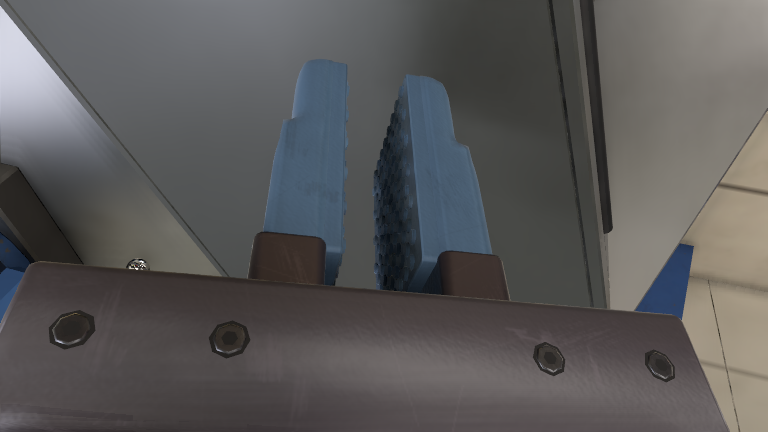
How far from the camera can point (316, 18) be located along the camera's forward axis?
0.155m

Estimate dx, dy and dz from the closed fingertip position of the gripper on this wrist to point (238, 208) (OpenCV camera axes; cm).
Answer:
(-6.3, 2.0, 10.5)

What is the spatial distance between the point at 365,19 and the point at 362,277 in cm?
13.0

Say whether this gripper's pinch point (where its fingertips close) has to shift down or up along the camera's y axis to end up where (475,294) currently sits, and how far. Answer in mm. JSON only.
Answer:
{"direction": "down", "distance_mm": 36}

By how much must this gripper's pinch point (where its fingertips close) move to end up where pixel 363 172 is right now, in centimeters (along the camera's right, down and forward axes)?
(-0.2, 0.6, 6.6)

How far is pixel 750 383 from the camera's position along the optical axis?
1240mm

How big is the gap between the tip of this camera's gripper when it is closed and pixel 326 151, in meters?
0.038

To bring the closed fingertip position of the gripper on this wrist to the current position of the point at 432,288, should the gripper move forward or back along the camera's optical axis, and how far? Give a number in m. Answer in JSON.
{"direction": "back", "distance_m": 0.043}

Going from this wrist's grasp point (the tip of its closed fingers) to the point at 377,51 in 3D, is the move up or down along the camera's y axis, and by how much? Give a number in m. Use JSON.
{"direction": "up", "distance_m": 0.029}

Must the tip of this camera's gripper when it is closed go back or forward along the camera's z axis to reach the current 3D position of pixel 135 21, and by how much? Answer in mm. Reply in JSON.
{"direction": "forward", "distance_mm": 46}

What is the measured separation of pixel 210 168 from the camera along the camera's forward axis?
219 millimetres

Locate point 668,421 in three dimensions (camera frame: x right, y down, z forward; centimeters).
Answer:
(3.9, 2.8, 6.7)

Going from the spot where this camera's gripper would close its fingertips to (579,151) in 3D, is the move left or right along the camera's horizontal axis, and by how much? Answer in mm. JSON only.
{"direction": "right", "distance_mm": 69}

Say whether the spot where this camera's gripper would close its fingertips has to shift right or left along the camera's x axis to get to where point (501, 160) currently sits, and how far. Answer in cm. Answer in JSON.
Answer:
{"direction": "right", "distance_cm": 4.7}

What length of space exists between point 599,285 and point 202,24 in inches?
7.06

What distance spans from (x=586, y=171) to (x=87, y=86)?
19.8 centimetres

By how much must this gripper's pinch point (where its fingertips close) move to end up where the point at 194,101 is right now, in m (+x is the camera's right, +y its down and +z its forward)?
(-0.069, -0.022, 0.065)

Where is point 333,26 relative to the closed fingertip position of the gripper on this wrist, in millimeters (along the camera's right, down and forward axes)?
(-10, -36, 26)

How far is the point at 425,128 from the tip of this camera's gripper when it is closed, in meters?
0.029

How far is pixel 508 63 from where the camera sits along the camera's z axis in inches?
5.81
